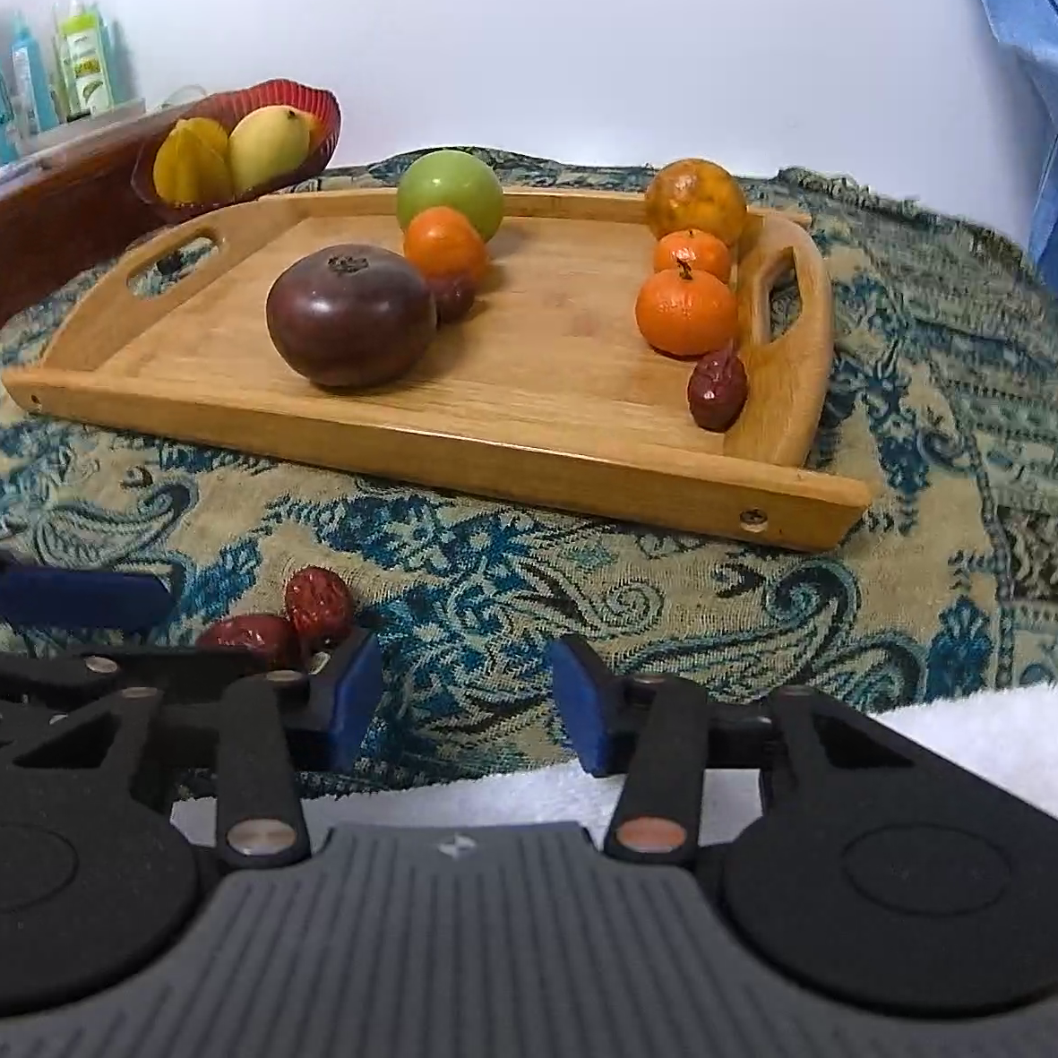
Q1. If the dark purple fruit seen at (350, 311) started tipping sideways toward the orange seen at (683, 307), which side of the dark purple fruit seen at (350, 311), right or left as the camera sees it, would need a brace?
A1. Right

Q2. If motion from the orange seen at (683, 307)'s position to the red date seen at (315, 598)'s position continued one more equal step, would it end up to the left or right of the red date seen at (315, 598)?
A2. Left

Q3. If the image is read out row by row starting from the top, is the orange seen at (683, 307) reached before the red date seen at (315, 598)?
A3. Yes

